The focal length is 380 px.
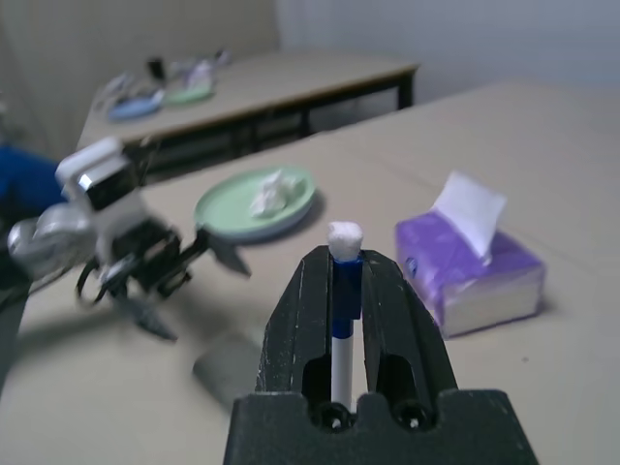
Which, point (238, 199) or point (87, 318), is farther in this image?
point (238, 199)

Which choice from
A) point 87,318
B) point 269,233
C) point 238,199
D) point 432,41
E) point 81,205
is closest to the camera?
point 81,205

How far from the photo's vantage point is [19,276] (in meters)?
0.365

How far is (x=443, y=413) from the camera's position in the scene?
6.2cm

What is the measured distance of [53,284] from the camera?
50.3 cm

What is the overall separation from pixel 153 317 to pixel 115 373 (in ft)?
0.381

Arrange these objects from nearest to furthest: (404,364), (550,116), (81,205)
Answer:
(404,364)
(81,205)
(550,116)

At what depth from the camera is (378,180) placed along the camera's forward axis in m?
0.651

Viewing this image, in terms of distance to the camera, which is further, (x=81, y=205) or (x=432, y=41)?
(x=432, y=41)

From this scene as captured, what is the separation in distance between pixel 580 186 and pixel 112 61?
2.867 metres

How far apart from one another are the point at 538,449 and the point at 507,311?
120mm

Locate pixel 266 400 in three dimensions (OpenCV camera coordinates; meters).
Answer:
(-0.006, 0.029, 0.063)

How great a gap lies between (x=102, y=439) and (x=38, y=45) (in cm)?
289.6

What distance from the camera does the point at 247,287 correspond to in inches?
17.77

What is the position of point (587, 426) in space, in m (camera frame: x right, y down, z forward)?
(0.199, 0.140, 0.268)

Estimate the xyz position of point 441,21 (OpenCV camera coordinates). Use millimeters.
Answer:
(623, -953, 1753)

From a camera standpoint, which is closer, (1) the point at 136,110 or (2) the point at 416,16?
(1) the point at 136,110

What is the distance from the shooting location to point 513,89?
3.358 feet

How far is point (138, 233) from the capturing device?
0.328 metres

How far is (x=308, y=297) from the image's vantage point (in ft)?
0.323

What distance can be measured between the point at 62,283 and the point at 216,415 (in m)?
0.325

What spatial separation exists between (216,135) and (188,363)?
1026 millimetres

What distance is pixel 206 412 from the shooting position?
316mm
